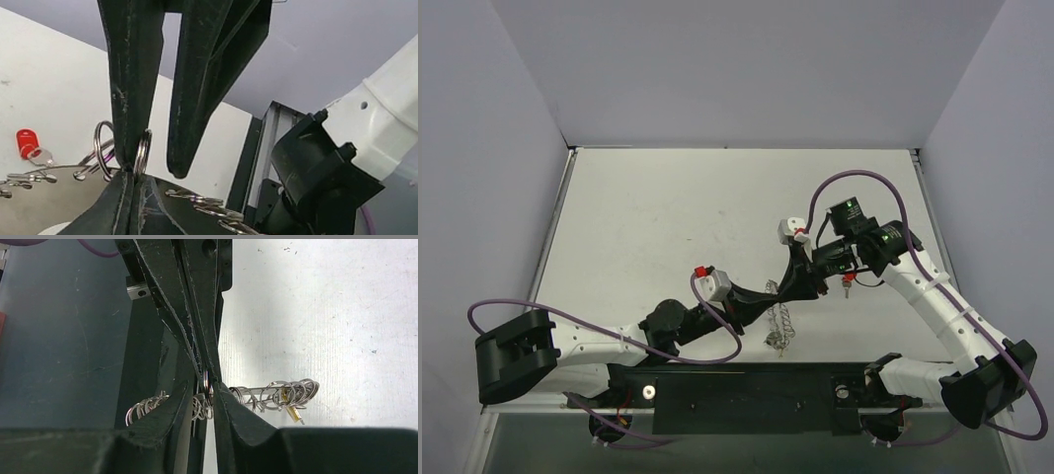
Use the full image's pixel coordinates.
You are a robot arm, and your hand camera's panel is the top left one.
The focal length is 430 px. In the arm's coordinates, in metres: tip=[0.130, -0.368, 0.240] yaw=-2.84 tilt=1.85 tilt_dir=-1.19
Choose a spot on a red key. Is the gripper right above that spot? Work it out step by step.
Red key: pixel (27, 141)
Where the gripper would land: (135, 182)
Gap right in the picture ≈ -0.080 m
Gap up in the picture ≈ 0.271 m
Picture right, in the arm's axes = (cos(yaw), sin(yaw)) = (cos(-2.84), sin(-2.84)) = (-0.955, -0.297)
Picture up, in the arm's axes = (-sin(yaw), cos(yaw)) = (0.297, -0.955)
Move = gap right * picture right + gap up * picture up = -0.080 * (-0.955, -0.297) + 0.271 * (0.297, -0.955) = (0.157, -0.235) m
Target = tip + move = (0.130, -0.368) + (0.157, -0.235) = (0.287, -0.603) m
Distance to move = sqrt(0.157^2 + (-0.235)^2) = 0.283 m
Lined up (within 0.02 m)? 0.283 >= 0.02, so no
